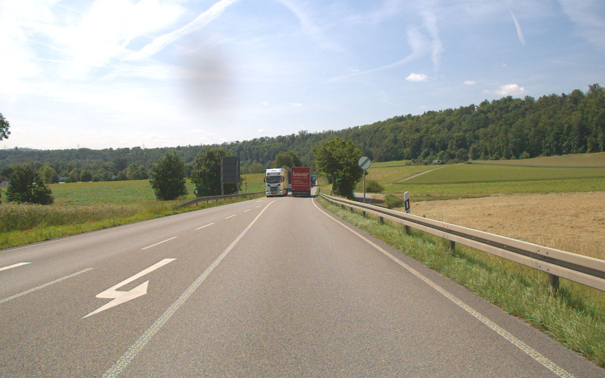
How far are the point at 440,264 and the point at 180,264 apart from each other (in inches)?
193

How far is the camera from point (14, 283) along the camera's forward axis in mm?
8644

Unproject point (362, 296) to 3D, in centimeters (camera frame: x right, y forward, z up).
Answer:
(82, 729, -141)

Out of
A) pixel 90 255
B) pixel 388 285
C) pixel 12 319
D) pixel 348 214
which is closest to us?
pixel 12 319

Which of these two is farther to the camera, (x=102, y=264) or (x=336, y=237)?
(x=336, y=237)

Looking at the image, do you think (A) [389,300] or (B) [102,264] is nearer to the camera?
(A) [389,300]

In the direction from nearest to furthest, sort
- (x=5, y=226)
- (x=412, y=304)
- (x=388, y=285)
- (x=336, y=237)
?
(x=412, y=304)
(x=388, y=285)
(x=336, y=237)
(x=5, y=226)

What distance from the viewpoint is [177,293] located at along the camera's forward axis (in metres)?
7.43

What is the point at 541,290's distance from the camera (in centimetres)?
670

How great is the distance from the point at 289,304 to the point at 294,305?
5.3 inches

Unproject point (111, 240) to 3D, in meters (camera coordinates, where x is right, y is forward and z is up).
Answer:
(-5.53, 15.31, -1.43)

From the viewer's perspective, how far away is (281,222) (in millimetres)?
21861

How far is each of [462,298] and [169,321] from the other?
3.89 metres

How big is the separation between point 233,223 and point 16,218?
783cm

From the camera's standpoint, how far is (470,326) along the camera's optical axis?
18.9 feet

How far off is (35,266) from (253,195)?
212 feet

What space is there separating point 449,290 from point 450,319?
5.47ft

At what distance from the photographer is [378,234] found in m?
15.7

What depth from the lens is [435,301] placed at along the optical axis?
689 centimetres

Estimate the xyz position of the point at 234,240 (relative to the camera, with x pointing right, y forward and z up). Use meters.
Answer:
(-1.88, 14.66, -1.35)

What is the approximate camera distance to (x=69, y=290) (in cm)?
779

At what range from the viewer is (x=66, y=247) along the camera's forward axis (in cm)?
1404

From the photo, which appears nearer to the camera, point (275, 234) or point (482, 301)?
point (482, 301)
